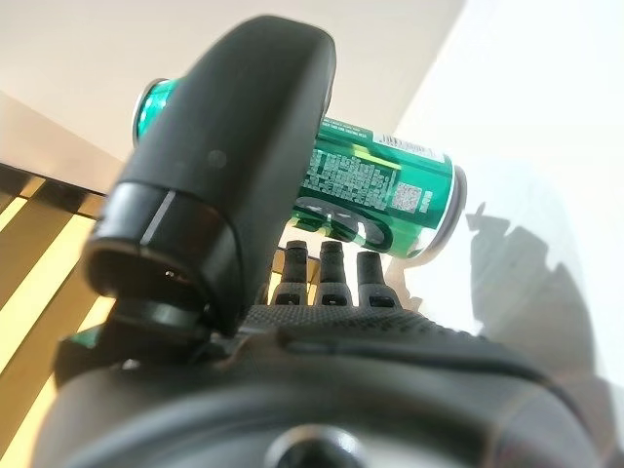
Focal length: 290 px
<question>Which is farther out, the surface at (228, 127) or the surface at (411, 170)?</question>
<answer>The surface at (411, 170).</answer>
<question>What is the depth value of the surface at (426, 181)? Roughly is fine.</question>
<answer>14 cm.</answer>
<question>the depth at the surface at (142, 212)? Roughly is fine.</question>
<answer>5 cm.</answer>
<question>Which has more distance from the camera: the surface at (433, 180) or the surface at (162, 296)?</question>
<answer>The surface at (433, 180).</answer>
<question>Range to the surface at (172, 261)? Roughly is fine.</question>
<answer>5 cm.</answer>
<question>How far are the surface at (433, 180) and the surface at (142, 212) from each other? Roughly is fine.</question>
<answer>13 cm.</answer>
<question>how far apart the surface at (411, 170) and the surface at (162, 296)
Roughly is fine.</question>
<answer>12 cm.</answer>
